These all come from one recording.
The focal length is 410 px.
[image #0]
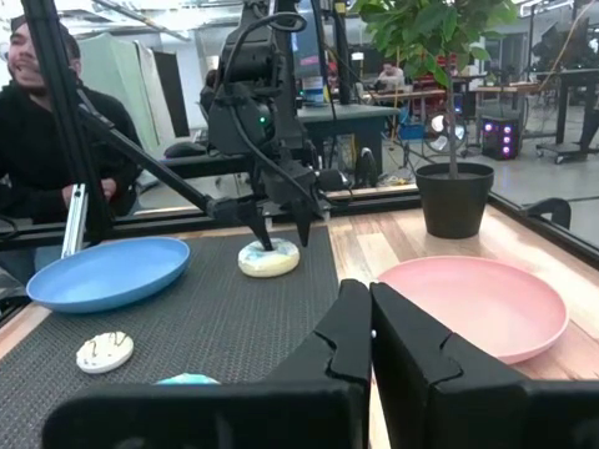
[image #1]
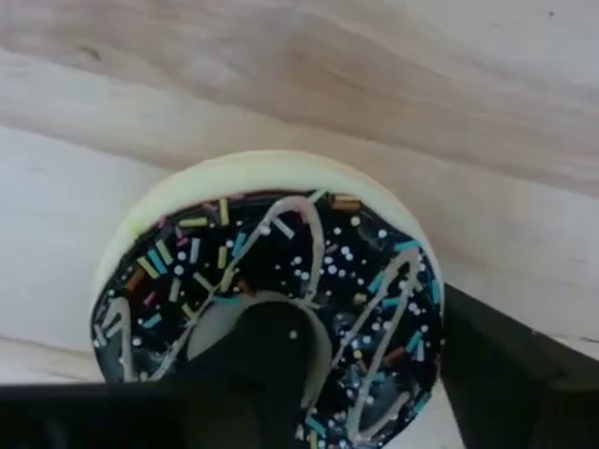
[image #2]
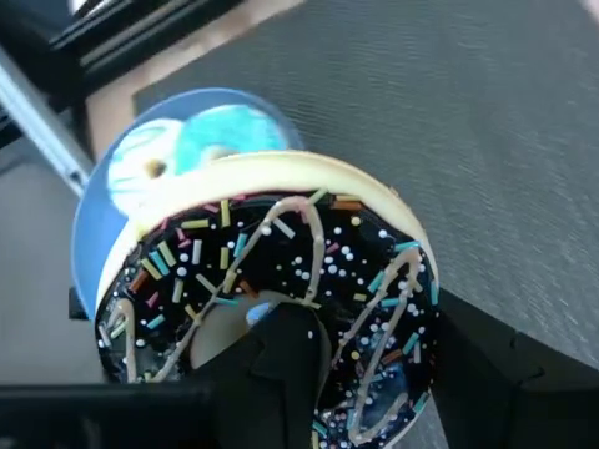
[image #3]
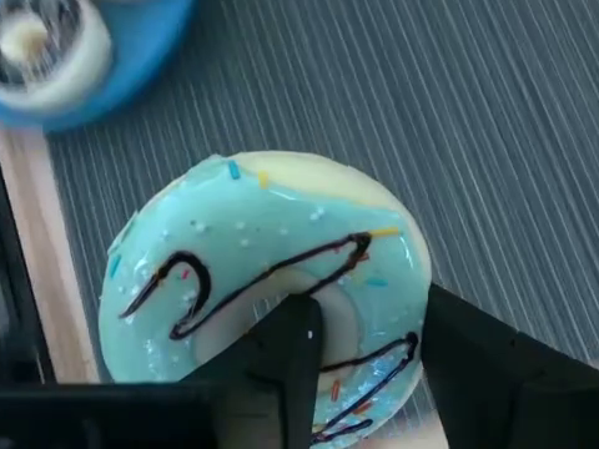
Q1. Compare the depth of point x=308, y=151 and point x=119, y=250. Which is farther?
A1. In this photo, of point x=308, y=151 and point x=119, y=250, the more distant one is point x=308, y=151.

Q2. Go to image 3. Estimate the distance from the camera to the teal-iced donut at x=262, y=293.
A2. The camera depth at the teal-iced donut at x=262, y=293 is 9cm.

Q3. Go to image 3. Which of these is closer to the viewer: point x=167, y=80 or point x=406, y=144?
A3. Between point x=167, y=80 and point x=406, y=144, the one closer to the camera is point x=406, y=144.

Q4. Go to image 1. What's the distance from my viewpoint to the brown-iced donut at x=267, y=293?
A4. The depth of the brown-iced donut at x=267, y=293 is 8cm.

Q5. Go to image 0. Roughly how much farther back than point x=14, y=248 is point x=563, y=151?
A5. From the camera, point x=563, y=151 is more distant than point x=14, y=248 by 282cm.

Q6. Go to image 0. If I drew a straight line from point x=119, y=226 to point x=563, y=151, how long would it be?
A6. From point x=119, y=226 to point x=563, y=151 it is 401cm.

